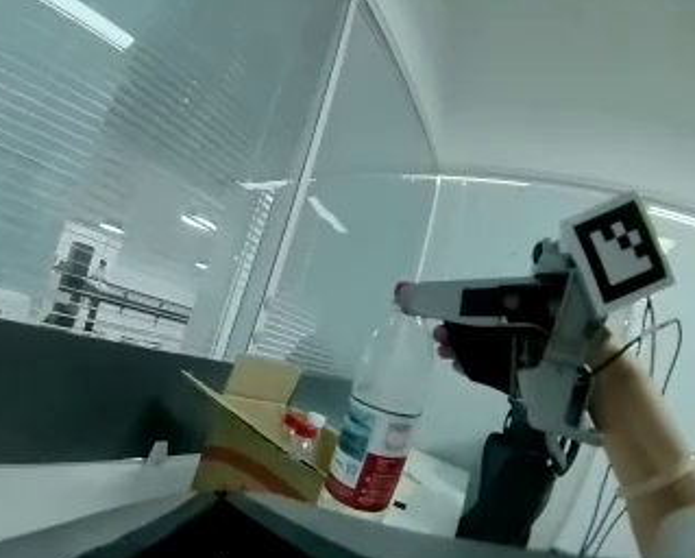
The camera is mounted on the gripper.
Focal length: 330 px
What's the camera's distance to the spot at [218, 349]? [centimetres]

74.0

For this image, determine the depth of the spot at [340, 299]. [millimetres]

1239

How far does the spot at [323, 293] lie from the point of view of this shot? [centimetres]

111.3

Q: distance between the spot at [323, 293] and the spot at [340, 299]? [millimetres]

140

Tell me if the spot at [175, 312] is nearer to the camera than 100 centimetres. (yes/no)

yes

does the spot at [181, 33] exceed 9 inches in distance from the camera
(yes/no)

yes

